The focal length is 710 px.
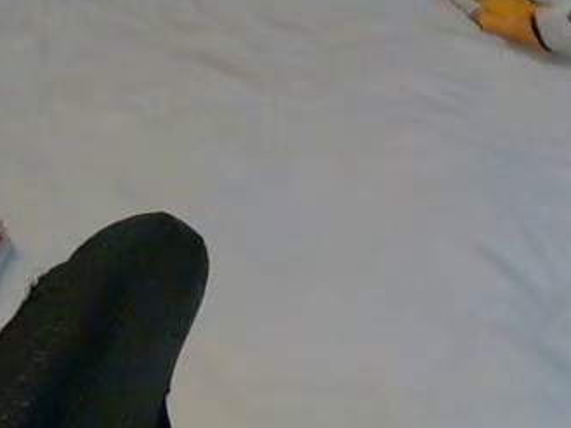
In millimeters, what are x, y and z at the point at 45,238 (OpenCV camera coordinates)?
(-148, 16, 462)

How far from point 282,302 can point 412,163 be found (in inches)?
6.52

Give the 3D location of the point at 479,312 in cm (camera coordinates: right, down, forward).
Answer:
(10.4, 5.3, 37.0)

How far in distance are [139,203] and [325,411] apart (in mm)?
221

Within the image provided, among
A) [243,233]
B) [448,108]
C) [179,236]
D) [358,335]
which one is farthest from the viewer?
[448,108]

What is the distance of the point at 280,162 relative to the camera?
0.519m

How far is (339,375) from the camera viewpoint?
345 mm

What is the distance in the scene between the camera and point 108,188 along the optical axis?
1.666ft

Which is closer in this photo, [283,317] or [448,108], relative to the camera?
[283,317]

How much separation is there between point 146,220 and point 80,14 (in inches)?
31.64

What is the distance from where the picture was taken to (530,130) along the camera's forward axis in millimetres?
527

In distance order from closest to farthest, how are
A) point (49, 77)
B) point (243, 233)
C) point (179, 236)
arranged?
point (179, 236) → point (243, 233) → point (49, 77)

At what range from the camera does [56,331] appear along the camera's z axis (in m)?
0.071

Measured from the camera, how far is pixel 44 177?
1.737 ft

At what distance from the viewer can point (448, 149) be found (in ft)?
1.682

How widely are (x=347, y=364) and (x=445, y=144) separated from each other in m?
0.230

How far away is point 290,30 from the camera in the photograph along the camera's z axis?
0.754m

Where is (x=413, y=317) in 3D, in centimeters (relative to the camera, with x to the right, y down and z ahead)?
(6.8, 5.6, 37.1)

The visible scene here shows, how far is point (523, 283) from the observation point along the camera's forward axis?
0.384 m

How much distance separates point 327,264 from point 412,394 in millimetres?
107

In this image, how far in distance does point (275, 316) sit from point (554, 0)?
547 mm

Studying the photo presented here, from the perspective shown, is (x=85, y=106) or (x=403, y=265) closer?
(x=403, y=265)

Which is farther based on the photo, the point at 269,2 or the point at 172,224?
the point at 269,2
